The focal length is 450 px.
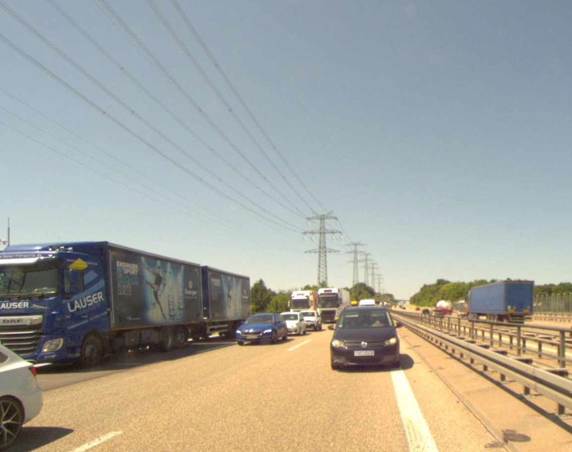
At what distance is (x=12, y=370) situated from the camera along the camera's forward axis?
6.30 metres

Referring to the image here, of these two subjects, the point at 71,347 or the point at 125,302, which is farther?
the point at 125,302

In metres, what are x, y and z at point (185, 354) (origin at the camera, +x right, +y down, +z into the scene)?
(-3.97, 5.24, 18.81)

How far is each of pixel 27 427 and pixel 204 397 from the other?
336cm

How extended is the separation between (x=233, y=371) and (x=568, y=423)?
10.0 m

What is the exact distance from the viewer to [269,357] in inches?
622

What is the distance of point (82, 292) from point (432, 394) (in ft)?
35.6

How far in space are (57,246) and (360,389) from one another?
10.8 m

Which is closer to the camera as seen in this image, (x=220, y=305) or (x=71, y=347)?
(x=71, y=347)

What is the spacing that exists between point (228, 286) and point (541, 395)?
23017mm

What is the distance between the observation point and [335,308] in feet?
156

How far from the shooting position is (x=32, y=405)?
248 inches

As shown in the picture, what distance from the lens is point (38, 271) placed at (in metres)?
13.7

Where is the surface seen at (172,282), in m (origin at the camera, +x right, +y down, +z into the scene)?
(-4.56, 2.46, 20.01)

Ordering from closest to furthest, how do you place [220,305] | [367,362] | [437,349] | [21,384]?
[21,384]
[367,362]
[437,349]
[220,305]

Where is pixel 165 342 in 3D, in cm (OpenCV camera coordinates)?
(-474, 476, 1888)

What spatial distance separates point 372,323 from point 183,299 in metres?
11.2

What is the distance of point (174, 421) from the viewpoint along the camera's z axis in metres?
7.10

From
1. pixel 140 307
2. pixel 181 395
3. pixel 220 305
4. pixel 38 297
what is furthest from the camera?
pixel 220 305

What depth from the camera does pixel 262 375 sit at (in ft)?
37.9

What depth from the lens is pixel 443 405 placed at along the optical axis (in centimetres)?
682

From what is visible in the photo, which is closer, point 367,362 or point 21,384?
point 21,384

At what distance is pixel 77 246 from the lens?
15.0 metres
